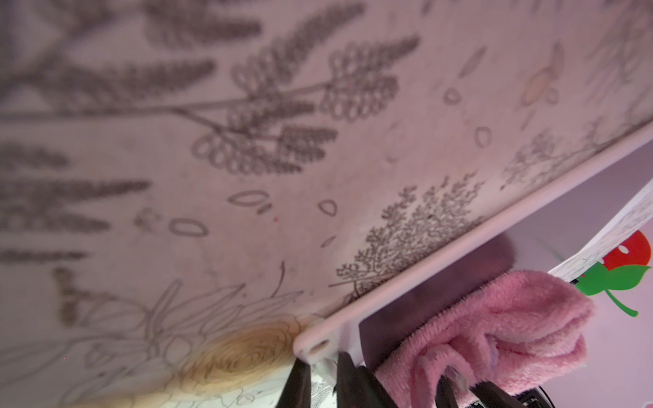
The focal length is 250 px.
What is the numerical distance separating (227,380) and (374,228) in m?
0.065

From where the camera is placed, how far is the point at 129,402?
6.1 cm

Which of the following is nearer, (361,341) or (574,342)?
(361,341)

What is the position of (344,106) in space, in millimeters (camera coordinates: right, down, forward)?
(3, -14, 39)

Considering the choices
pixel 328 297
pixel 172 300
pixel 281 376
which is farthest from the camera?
pixel 281 376

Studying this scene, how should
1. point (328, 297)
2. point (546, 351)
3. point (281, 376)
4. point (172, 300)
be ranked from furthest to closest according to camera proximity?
point (546, 351) → point (281, 376) → point (328, 297) → point (172, 300)

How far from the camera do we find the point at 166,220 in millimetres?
38

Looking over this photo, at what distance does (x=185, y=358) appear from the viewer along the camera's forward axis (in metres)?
0.060

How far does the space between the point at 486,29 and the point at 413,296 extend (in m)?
0.079

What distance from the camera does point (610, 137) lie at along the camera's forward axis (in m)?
0.083

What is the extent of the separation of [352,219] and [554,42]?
0.163 ft

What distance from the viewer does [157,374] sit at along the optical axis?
59mm

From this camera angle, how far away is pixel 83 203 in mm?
33

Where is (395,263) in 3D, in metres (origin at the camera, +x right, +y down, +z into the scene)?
(0.022, 0.018, 0.079)

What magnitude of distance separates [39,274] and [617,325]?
0.742 m

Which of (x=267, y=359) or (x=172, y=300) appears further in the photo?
(x=267, y=359)

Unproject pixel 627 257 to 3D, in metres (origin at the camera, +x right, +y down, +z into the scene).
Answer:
(0.525, 0.087, 0.423)

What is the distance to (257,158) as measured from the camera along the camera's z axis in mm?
39

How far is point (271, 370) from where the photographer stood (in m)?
0.088

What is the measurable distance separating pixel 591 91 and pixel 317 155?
7.3 cm

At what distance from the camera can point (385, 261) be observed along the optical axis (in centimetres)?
7.5

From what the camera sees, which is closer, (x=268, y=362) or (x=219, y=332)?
(x=219, y=332)

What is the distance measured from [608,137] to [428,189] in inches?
2.90
